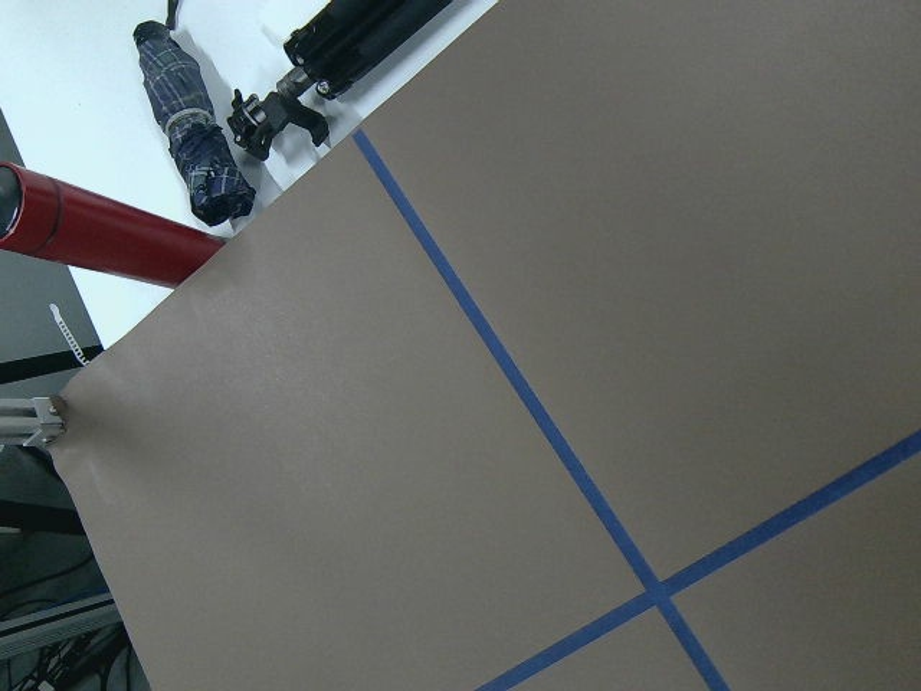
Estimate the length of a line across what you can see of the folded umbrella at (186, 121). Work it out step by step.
Physical size ≈ 5.4 cm
Endpoints: (163, 131), (214, 111)
Apparent size = √((214 - 163)² + (131 - 111)²) = 55 px
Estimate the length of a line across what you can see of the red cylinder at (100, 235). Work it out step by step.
Physical size ≈ 6.2 cm
Endpoints: (88, 270), (113, 201)
Apparent size = √((113 - 88)² + (270 - 201)²) = 73 px
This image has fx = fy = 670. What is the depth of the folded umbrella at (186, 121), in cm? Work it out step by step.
Distance from the camera = focal length × physical size / apparent size = 670 × 5.4 / 55 = 65.8 cm
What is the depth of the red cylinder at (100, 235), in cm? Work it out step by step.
Distance from the camera = focal length × physical size / apparent size = 670 × 6.2 / 73 = 56.9 cm
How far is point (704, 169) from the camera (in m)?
0.432
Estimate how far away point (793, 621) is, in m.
0.392
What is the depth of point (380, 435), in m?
0.500
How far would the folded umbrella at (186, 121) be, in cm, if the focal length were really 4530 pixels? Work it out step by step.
Distance from the camera = focal length × physical size / apparent size = 4530 × 5.4 / 55 = 444.8 cm
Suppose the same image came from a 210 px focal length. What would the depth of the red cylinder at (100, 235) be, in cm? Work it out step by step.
Distance from the camera = focal length × physical size / apparent size = 210 × 6.2 / 73 = 17.8 cm
